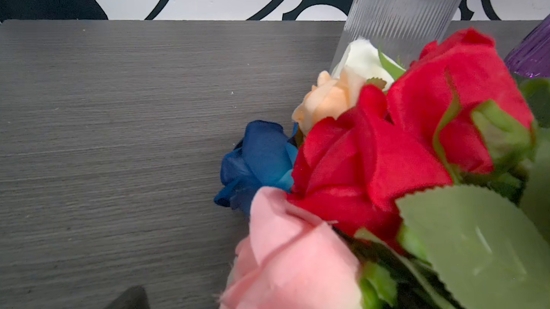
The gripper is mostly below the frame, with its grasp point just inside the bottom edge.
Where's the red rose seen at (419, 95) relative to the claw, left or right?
right
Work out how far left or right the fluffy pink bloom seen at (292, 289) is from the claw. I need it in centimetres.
right by 0.9 centimeters
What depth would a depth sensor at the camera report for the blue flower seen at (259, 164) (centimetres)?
13.7 centimeters
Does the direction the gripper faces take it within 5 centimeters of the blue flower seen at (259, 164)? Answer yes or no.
yes
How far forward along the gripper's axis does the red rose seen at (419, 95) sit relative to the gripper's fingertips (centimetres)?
3.7 centimeters
